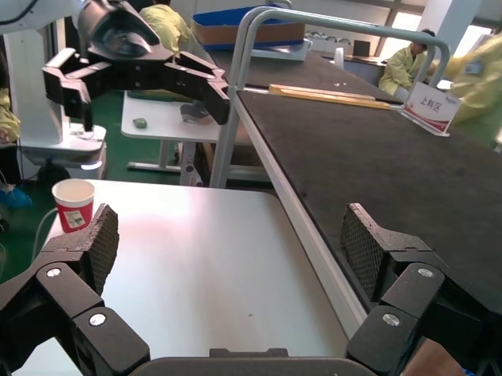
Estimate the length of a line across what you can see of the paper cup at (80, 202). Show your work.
Physical size ≈ 7.7 cm
Opposite edges: (57, 209), (93, 199)
Size in pixels = sqrt((93 - 57)^2 + (209 - 199)^2) = 37 px
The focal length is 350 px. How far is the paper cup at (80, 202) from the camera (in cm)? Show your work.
Distance from the camera = focal length * physical size / size in pixels = 350 * 7.7 / 37 = 72.8 cm
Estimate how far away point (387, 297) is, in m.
0.088
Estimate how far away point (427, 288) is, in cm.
9.1
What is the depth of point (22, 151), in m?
2.212
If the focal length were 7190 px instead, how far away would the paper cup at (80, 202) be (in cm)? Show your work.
Distance from the camera = focal length * physical size / size in pixels = 7190 * 7.7 / 37 = 1496.3 cm
